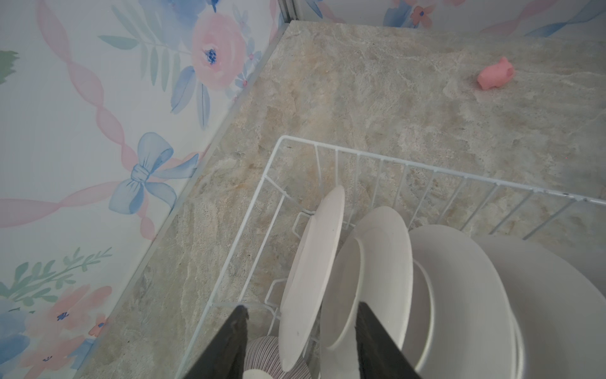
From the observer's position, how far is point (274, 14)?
0.530 m

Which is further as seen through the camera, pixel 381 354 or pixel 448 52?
pixel 448 52

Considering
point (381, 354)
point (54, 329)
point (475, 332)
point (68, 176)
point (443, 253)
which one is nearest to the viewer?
point (381, 354)

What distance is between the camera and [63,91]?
0.271 metres

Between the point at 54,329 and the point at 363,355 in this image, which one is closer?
the point at 363,355

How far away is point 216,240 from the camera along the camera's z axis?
0.378m

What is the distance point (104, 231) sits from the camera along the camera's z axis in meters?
0.356

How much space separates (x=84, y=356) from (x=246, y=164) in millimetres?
422

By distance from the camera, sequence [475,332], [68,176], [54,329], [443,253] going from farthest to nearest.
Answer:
[54,329], [68,176], [443,253], [475,332]

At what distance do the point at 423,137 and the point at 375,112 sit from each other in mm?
90

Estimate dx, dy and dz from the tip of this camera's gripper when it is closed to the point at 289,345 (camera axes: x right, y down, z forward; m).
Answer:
(-0.006, 0.058, 0.070)

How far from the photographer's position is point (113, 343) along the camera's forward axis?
36.3cm

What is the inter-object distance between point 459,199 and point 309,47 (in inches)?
16.31

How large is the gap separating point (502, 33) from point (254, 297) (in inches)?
25.16

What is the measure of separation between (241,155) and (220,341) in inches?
15.09

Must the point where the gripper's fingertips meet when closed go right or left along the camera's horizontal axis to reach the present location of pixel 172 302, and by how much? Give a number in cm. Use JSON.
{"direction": "left", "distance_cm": 21.2}

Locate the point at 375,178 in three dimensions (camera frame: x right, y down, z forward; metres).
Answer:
(0.123, -0.023, 0.340)

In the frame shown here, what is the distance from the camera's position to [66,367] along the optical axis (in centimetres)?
36.3

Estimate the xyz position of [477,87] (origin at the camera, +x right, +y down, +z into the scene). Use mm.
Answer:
(292, -163, 345)

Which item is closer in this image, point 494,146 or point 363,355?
point 363,355

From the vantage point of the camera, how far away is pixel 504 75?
1.045 ft

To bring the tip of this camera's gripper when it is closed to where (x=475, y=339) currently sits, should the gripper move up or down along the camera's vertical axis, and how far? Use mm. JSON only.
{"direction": "down", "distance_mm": 32}

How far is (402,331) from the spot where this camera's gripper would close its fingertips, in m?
0.078

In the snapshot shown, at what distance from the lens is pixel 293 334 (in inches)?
6.40

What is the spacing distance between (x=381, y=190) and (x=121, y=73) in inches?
16.65

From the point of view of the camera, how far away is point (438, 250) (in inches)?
7.11

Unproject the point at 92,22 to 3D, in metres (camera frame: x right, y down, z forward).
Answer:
(-0.265, -0.207, 0.274)
